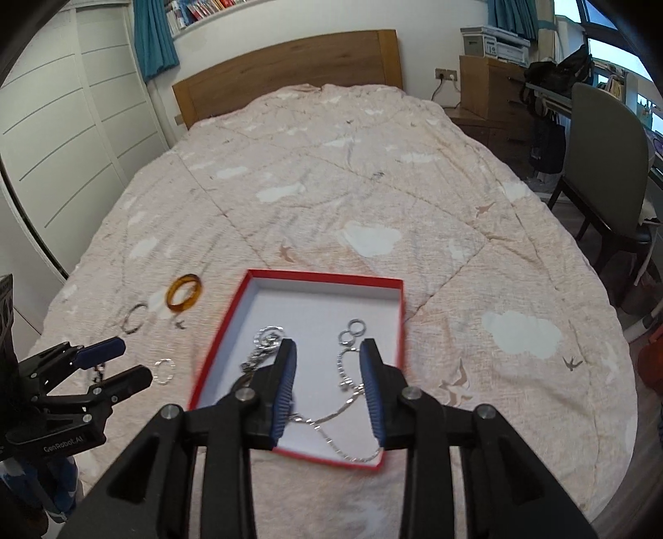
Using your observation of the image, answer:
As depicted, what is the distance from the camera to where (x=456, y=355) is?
24.1cm

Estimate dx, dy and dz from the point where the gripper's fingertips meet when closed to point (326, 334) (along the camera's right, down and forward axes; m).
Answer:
(-0.003, 0.028, 0.167)

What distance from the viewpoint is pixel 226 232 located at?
0.474 metres

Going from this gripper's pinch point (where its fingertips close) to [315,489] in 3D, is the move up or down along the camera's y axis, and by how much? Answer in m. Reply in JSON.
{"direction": "down", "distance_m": 0.159}

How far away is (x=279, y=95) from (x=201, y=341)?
136.3 cm

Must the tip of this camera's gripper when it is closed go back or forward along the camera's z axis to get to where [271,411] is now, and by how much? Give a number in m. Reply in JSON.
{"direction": "back", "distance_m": 0.059}

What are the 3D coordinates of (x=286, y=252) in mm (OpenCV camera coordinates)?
(-65, -42, 389)

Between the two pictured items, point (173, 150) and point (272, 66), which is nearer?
point (173, 150)

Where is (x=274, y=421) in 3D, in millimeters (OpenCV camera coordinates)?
(-17, 44, 69)

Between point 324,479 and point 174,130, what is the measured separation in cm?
228.6

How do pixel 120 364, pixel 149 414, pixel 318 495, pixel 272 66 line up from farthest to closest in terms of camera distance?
1. pixel 272 66
2. pixel 120 364
3. pixel 149 414
4. pixel 318 495

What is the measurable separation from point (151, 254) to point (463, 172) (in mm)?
728

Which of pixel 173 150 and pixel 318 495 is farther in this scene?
pixel 173 150

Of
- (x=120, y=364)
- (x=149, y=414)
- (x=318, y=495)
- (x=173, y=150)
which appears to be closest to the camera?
(x=318, y=495)

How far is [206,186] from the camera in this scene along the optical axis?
0.662m

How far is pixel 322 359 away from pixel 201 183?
69.0 centimetres

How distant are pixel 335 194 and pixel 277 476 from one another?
0.487 meters

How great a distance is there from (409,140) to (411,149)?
0.257 ft

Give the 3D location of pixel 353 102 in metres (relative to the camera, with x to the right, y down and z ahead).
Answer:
(0.115, -0.812, 0.958)

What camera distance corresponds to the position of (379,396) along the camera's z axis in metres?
0.078

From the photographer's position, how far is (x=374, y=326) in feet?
0.959

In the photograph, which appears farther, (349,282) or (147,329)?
(147,329)

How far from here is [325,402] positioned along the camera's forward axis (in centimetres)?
24.6

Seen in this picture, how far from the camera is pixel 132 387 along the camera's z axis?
0.128 metres

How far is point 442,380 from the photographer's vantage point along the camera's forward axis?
0.229 metres

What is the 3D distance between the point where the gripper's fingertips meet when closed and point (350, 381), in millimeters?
147

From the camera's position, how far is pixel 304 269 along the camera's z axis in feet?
1.190
